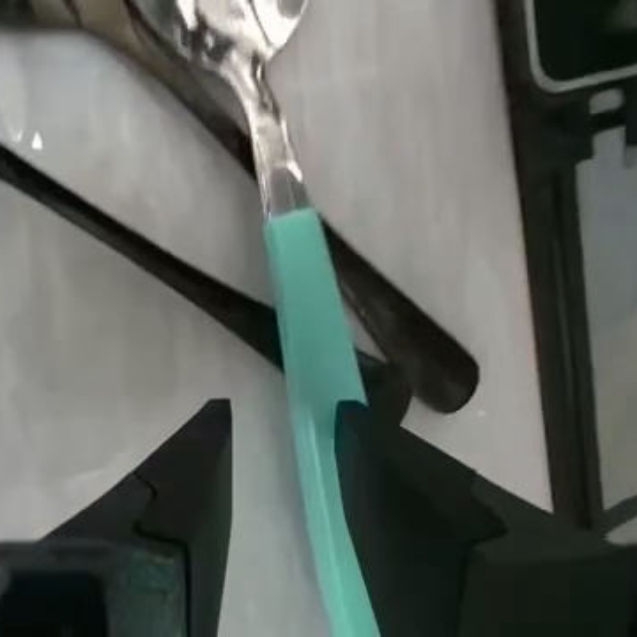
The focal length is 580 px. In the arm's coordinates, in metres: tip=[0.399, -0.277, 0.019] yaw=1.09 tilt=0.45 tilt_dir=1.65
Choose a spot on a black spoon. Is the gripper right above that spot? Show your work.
Black spoon: pixel (73, 197)
Going straight down, the gripper lands at: (255, 404)
Error right in the image ≈ -0.038 m
Error up in the image ≈ 0.042 m
Image right, in the arm's axes = (cos(yaw), sin(yaw)) = (cos(1.09), sin(1.09)) = (0.462, 0.887)
Image up, in the arm's axes = (-sin(yaw), cos(yaw)) = (-0.887, 0.462)
Move = error right · image right + error up · image up = -0.038 · (0.462, 0.887) + 0.042 · (-0.887, 0.462) = (-0.055, -0.014) m
New position = tip + move = (0.399, -0.277) + (-0.055, -0.014) = (0.344, -0.291) m
Length of the move = √((-0.055)² + (-0.014)²) = 0.057 m
Lined up (within 0.02 m)? 0.057 ≥ 0.02, so no
